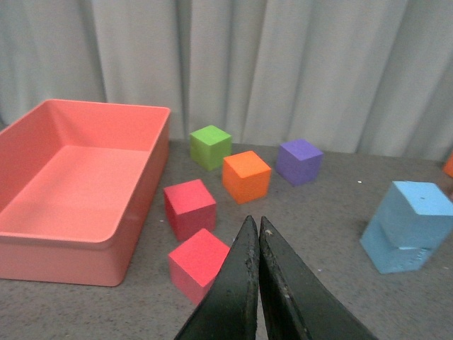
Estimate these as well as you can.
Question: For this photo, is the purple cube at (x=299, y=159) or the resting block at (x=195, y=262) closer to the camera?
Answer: the resting block

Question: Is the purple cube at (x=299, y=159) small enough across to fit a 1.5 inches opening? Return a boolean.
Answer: false

